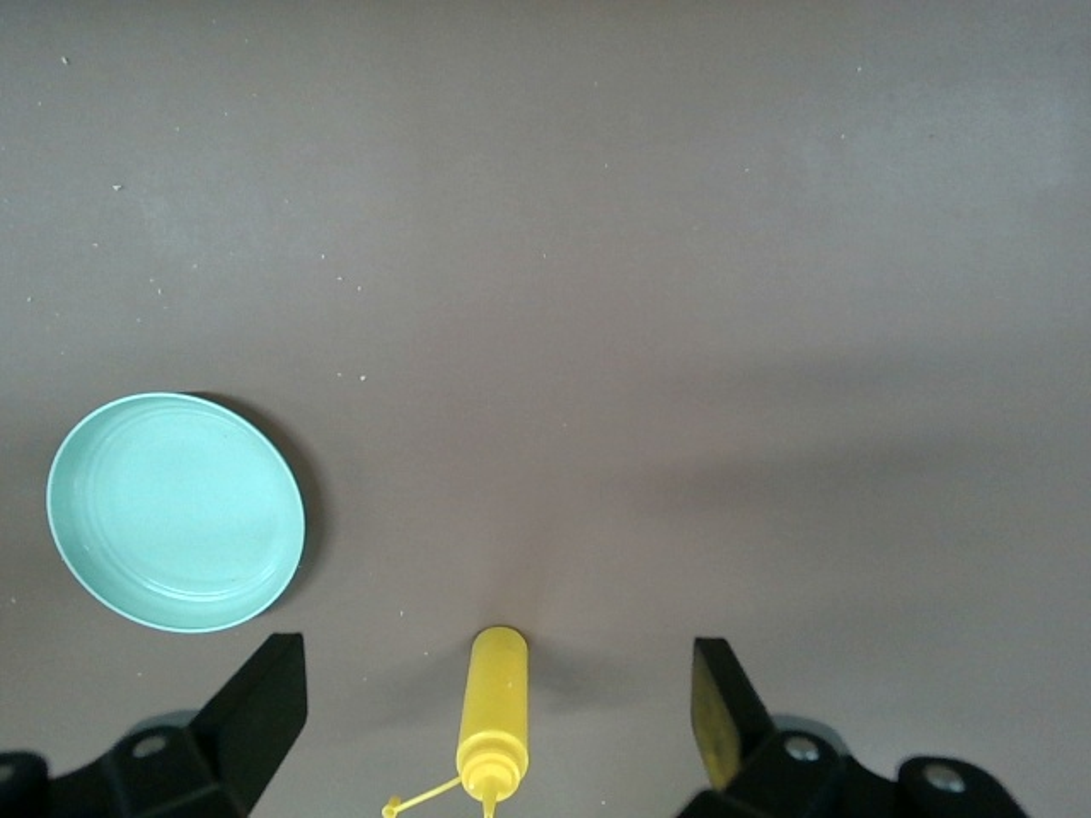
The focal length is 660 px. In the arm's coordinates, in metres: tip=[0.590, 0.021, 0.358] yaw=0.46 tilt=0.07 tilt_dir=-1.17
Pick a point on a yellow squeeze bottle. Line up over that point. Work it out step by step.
Yellow squeeze bottle: pixel (490, 759)
Spot straight below the gripper: (533, 403)
Error right in the picture ≈ -0.028 m
Error up in the picture ≈ -0.198 m
Picture right, in the arm's axes = (cos(yaw), sin(yaw)) = (cos(0.46), sin(0.46)) = (0.896, 0.444)
Picture up, in the arm's axes = (-sin(yaw), cos(yaw)) = (-0.444, 0.896)
Move = error right * picture right + error up * picture up = -0.028 * (0.896, 0.444) + (-0.198) * (-0.444, 0.896) = (0.063, -0.190) m
Goal = tip + move = (0.590, 0.021) + (0.063, -0.190) = (0.653, -0.169) m
Distance to move = sqrt(0.063^2 + (-0.190)^2) = 0.200 m
Lined up already (within 0.02 m)? 0.200 >= 0.02, so no
